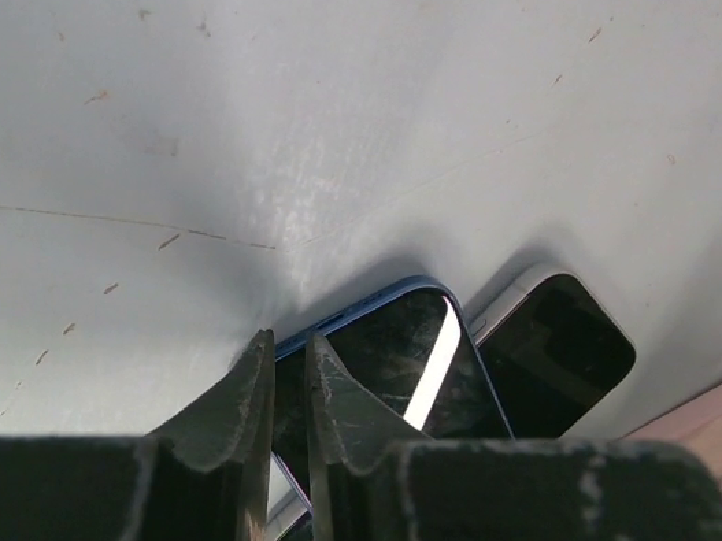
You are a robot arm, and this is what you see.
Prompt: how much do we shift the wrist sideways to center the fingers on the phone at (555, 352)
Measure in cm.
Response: For the phone at (555, 352): 9.3 centimeters to the right.

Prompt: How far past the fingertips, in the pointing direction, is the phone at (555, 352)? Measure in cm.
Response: About 1.8 centimeters.

